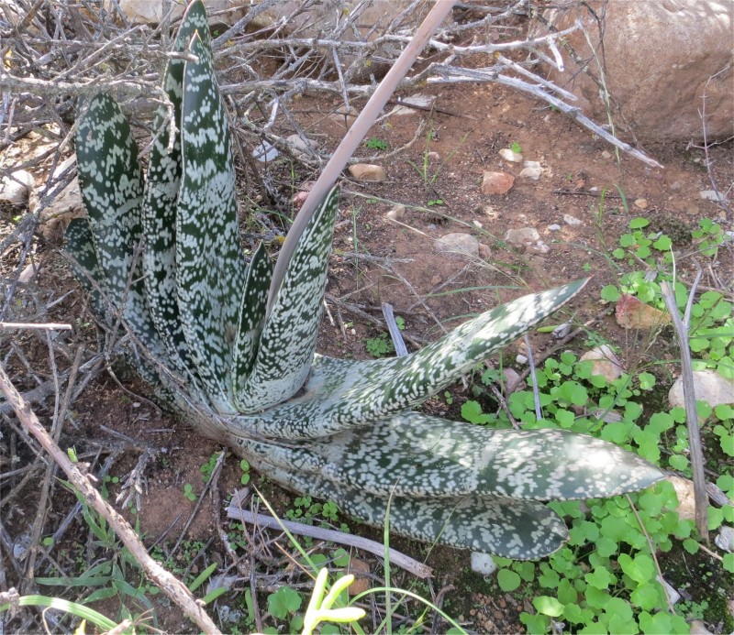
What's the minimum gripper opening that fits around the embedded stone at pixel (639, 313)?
1.4 cm.

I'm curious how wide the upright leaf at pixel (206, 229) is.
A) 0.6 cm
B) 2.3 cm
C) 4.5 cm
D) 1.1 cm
B) 2.3 cm

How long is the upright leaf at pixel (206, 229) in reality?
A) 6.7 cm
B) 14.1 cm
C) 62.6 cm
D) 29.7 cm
B) 14.1 cm

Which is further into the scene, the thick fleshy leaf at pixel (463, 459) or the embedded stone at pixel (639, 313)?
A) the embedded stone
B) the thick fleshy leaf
A) the embedded stone

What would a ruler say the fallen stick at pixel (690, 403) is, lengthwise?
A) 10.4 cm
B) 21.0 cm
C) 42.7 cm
A) 10.4 cm

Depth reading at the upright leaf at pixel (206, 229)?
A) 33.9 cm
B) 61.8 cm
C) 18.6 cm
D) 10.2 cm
A) 33.9 cm

